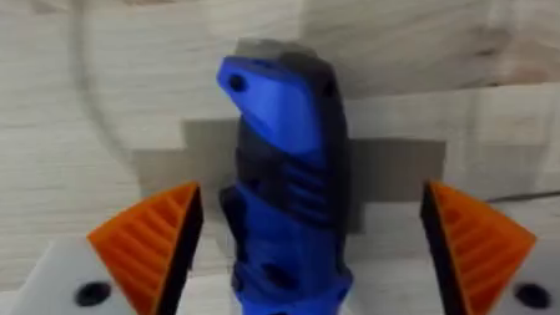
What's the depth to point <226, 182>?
About 221 mm.

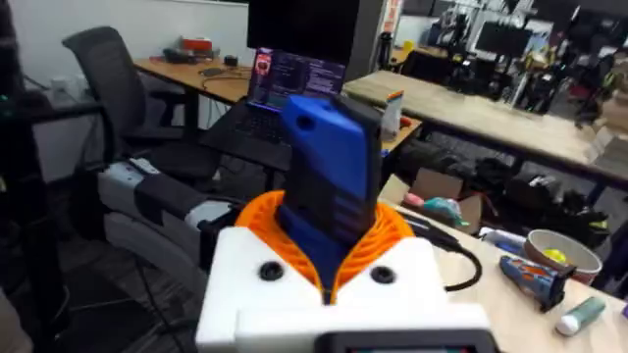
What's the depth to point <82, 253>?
About 1655 mm.

